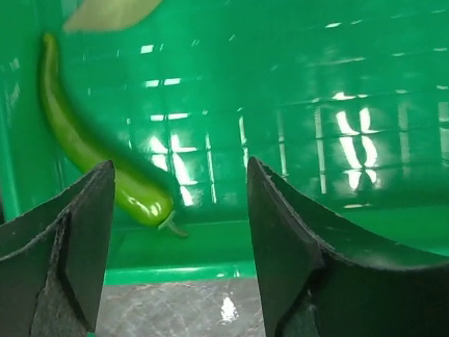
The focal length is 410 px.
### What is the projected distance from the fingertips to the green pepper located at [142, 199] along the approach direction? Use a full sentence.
Depth-wise, along the approach, the green pepper located at [142, 199] lies in front of the fingers by 5.9 cm.

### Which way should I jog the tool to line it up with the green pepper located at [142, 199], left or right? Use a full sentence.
To bring the tool in line with the green pepper located at [142, 199], nudge it left.

